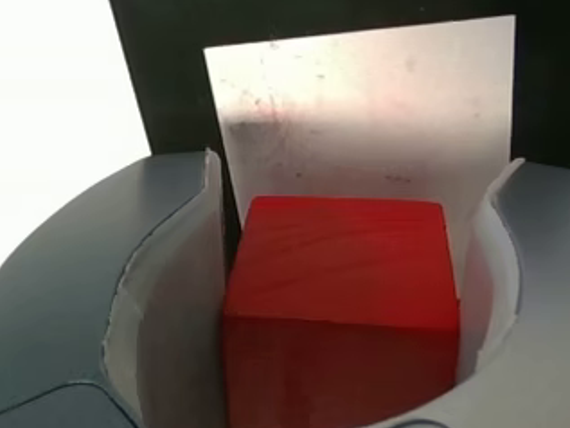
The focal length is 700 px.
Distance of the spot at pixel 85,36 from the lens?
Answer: Looks like 15.0 centimeters.
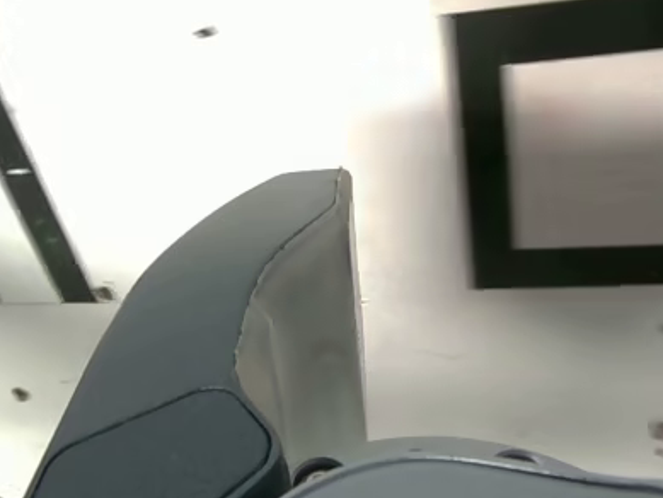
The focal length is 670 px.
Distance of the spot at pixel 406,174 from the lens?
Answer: Looks like 23.9 centimeters.
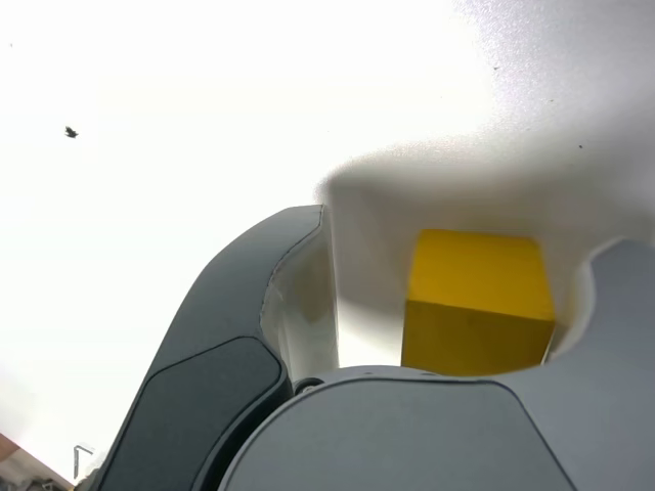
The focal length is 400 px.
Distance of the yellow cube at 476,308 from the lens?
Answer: Looks like 10.9 centimeters.
